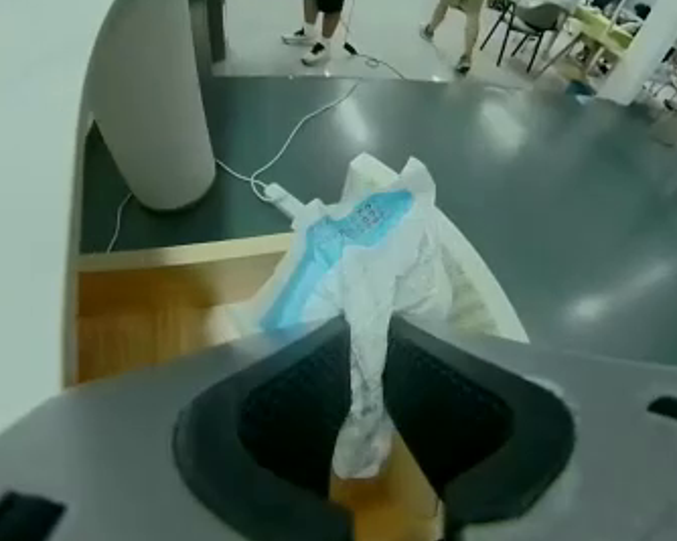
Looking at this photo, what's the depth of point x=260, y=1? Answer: 212.0 cm
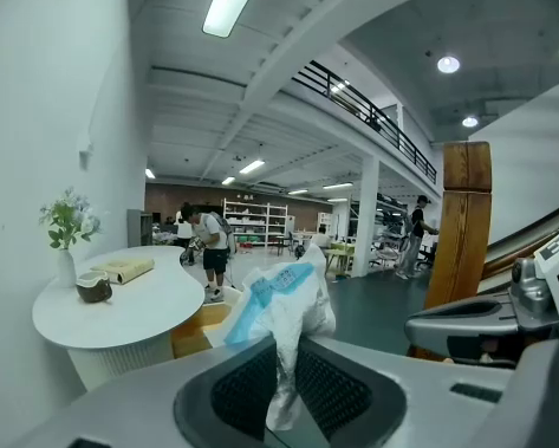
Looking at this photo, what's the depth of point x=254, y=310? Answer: 9.8 cm
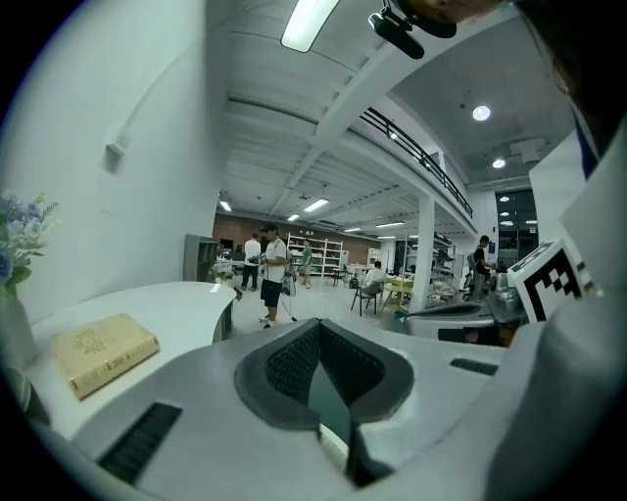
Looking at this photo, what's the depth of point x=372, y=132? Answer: 165.7 cm
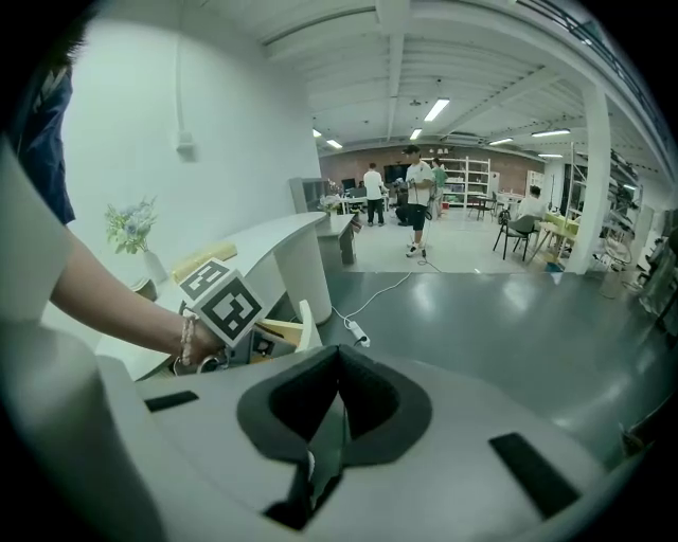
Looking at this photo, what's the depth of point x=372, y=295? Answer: 133.5 cm
